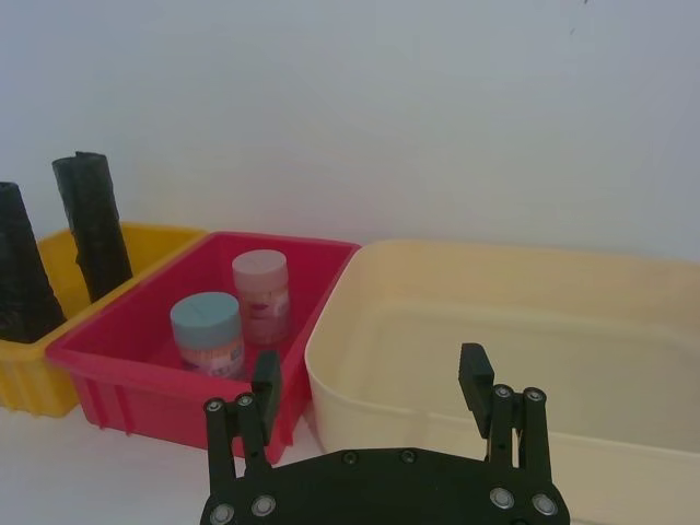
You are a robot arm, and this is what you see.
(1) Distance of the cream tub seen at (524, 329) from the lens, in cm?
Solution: 43.6 centimetres
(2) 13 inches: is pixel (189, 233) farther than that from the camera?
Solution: yes
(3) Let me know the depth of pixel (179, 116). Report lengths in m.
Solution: 0.523 metres
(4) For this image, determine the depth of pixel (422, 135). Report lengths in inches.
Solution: 18.4 inches
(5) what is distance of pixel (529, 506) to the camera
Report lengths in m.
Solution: 0.099 metres
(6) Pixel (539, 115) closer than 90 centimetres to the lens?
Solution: yes
